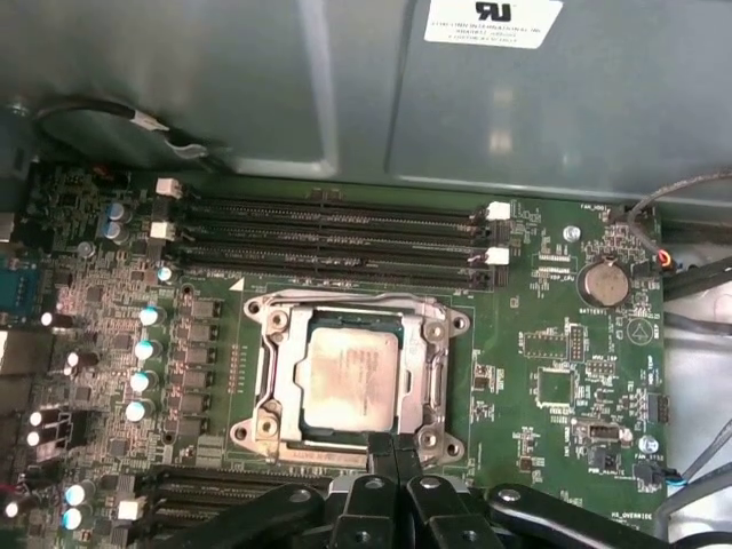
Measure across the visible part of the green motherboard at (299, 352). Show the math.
Actual size: about 27.9 cm
Opposite edges: (52, 356), (663, 348)
Size in pixels = sqrt((663 - 52)^2 + (356 - 348)^2) = 611 px
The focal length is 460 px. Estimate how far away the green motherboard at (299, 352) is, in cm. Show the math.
Distance from the camera = focal length * actual size / size in pixels = 460 * 27.9 / 611 = 21.0 cm
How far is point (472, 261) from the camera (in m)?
0.206
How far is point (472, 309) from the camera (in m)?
0.209
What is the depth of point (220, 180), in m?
0.217
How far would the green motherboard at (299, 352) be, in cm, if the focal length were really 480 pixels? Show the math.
Distance from the camera = focal length * actual size / size in pixels = 480 * 27.9 / 611 = 21.9 cm
